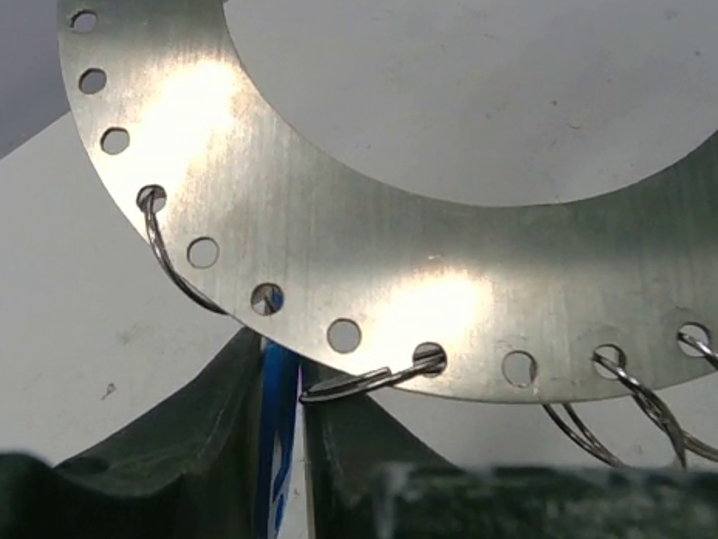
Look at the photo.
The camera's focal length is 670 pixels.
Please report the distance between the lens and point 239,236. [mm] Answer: 109
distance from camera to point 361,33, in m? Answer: 0.586
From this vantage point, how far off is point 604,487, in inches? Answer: 1.3
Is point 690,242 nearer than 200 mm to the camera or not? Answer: Yep.
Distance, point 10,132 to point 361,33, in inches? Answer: 13.2
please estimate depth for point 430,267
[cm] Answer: 10.7
